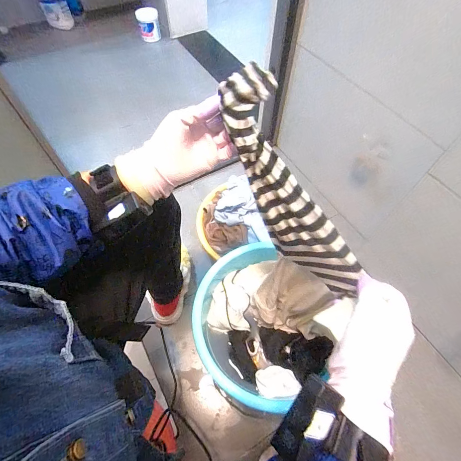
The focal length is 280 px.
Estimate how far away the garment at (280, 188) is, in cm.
35.3
